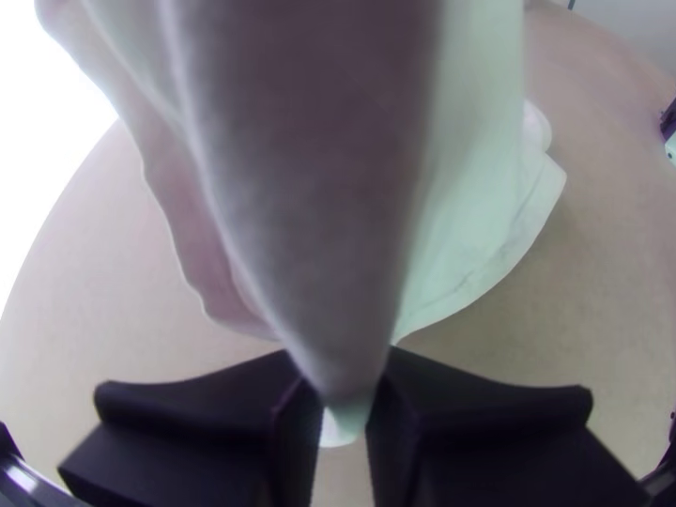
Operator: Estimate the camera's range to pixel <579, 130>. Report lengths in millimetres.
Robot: Depth: 248 millimetres.
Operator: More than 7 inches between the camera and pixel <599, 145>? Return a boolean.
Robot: True
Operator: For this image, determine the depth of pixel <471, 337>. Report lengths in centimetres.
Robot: Looks like 19.8 centimetres.
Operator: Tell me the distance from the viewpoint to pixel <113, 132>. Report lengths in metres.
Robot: Depth: 0.321 metres.
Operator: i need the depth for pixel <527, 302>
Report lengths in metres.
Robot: 0.200 metres or so.
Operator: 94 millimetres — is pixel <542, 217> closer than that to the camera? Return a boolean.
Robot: False
